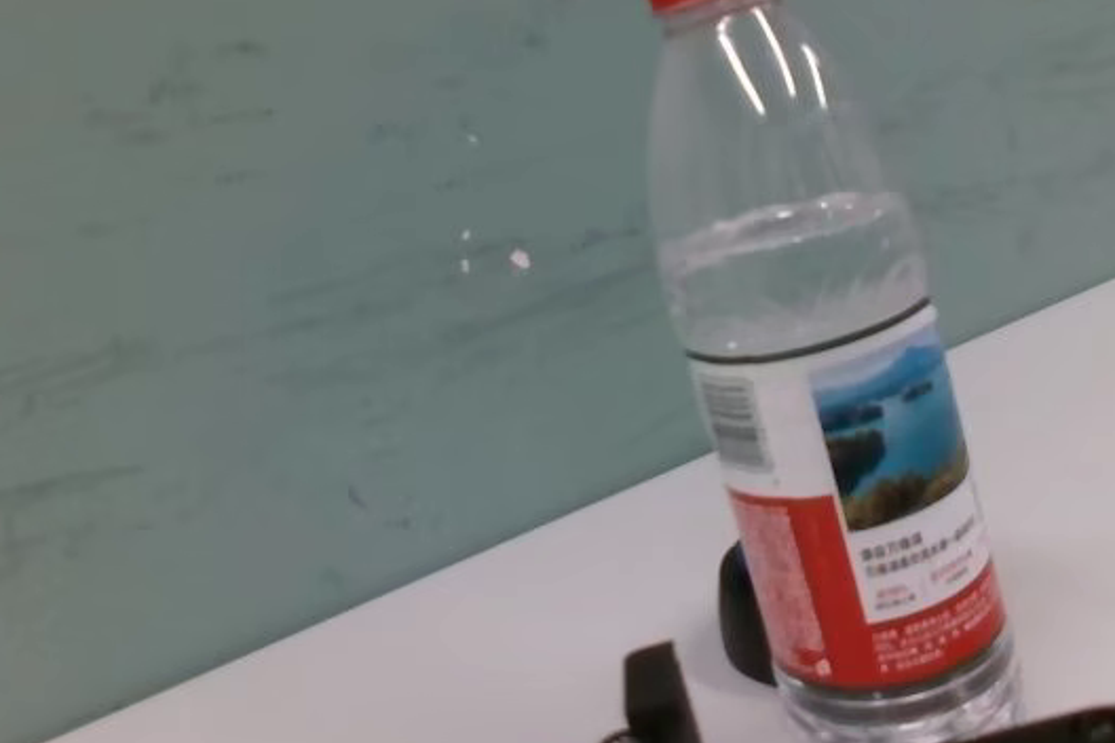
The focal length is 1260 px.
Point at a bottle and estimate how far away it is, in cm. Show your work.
Location: (790, 254)
Edge pixels: (692, 367), (928, 299)
Apparent size = √((928 - 692)² + (367 - 299)²) = 246 px
Physical size ≈ 5.8 cm
Depth = focal length · physical size / apparent size = 1260 · 5.8 / 246 = 29.7 cm
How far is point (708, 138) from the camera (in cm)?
29.6
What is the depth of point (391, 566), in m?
0.571
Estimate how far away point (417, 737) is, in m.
0.433
